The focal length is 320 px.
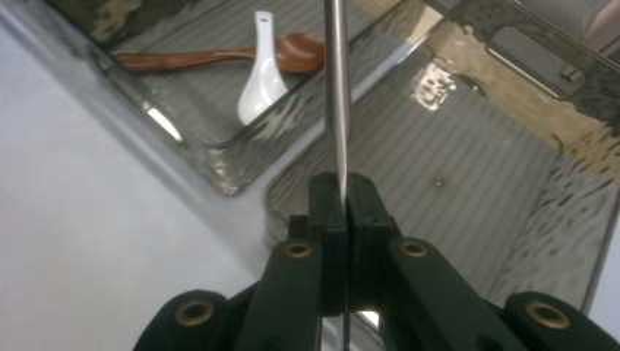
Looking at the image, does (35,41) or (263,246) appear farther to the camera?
(35,41)

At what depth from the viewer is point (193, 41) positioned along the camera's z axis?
0.28 metres

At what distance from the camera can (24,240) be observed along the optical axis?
0.641ft

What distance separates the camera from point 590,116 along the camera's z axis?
26.8 cm

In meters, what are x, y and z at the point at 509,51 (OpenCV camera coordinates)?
(0.176, -0.109, 0.278)

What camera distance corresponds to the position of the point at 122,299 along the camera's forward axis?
191 millimetres

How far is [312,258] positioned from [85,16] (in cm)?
26.4

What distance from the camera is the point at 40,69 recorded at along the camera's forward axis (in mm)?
244

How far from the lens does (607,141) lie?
23.9cm

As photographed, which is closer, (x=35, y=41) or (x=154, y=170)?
(x=154, y=170)

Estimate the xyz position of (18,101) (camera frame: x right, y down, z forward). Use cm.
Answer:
(-21.3, -5.4, 23.1)

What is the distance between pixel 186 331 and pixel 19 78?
291 millimetres

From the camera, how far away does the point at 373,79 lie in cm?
29.0

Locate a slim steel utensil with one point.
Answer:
(337, 88)

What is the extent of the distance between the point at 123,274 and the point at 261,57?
18.4cm

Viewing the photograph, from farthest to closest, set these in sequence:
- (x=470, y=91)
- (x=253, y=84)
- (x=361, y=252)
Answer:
(x=470, y=91) → (x=253, y=84) → (x=361, y=252)

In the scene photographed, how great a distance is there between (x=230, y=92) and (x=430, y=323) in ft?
0.80

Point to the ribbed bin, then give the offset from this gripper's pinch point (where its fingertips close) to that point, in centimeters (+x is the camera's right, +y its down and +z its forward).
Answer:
(484, 182), offset (13.7, -0.1, 15.2)

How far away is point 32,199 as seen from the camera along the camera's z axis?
0.21 m
